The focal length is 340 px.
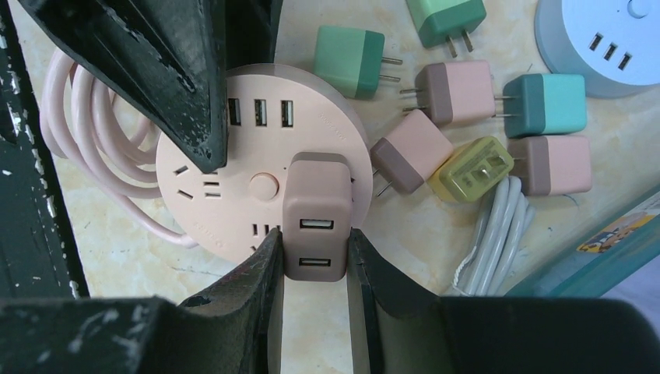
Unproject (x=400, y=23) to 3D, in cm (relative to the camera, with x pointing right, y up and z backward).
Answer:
(5.3, 12.4, -25.1)

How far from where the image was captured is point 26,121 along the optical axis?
0.240m

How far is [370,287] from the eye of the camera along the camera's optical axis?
3.35 inches

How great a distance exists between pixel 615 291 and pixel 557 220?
60mm

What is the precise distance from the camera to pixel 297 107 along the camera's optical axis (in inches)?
5.75

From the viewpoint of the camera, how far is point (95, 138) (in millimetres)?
172

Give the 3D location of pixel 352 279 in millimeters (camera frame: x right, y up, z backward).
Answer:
(8, -32, -118)

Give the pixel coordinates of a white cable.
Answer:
(491, 226)

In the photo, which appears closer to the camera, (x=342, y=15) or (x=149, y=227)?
(x=149, y=227)

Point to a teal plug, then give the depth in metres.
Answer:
(548, 105), 0.227 metres

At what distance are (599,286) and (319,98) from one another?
16.5 cm

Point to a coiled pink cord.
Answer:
(73, 149)

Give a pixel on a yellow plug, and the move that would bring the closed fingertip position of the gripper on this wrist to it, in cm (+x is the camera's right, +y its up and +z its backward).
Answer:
(471, 167), offset (9.0, 3.4, -5.6)

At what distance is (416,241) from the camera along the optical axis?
0.815 feet

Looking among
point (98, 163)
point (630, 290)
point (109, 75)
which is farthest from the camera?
point (630, 290)

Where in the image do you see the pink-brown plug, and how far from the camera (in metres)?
(315,204), 0.123 metres

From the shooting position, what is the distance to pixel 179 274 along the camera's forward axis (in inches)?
9.54

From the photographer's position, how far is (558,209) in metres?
0.253

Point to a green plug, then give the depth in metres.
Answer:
(350,61), 0.222 metres

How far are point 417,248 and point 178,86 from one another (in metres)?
0.191

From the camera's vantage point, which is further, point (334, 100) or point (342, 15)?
point (342, 15)

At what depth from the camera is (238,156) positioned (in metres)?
0.158

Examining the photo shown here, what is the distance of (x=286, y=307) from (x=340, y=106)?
0.159 meters
